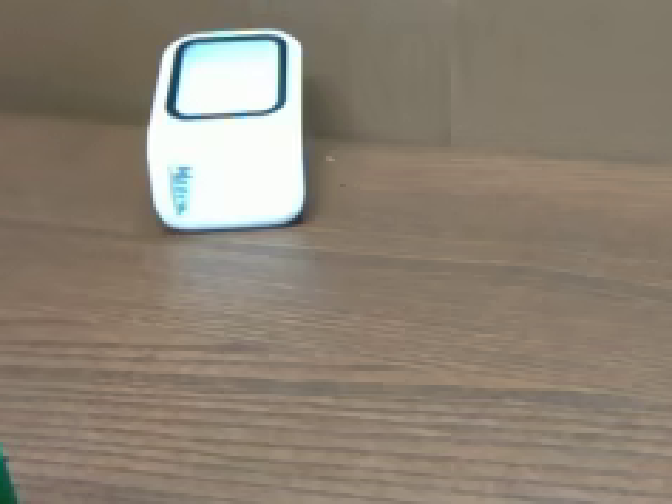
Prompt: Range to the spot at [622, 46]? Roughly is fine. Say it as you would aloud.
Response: Fifty-seven centimetres.

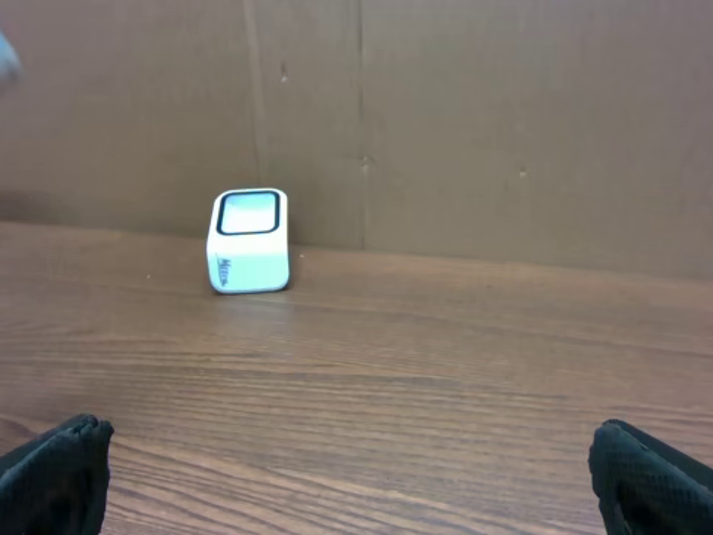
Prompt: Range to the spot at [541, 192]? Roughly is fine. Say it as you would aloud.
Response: Fifty-seven centimetres.

